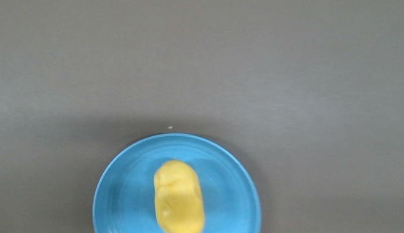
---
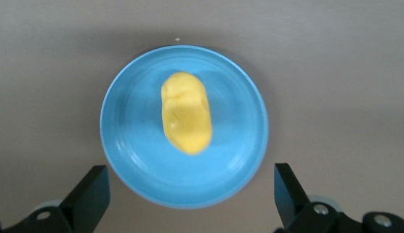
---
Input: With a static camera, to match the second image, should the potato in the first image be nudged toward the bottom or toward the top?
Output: Toward the top
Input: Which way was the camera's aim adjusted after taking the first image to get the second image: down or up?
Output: Down
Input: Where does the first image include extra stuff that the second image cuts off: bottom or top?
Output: Top
